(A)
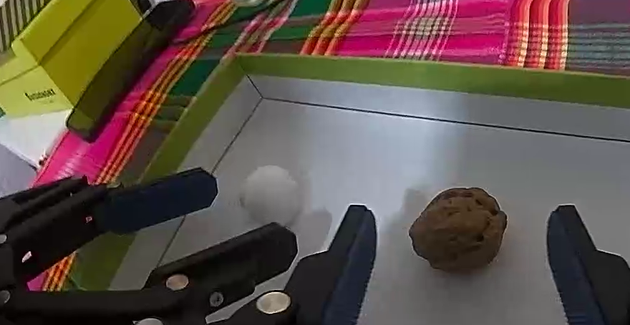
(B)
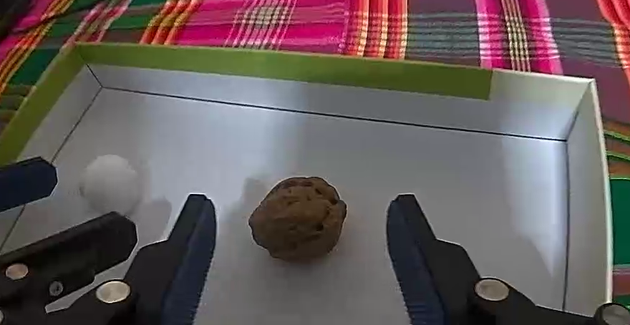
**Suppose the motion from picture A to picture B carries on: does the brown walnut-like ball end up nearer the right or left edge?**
Left.

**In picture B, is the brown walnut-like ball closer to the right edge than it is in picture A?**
No.

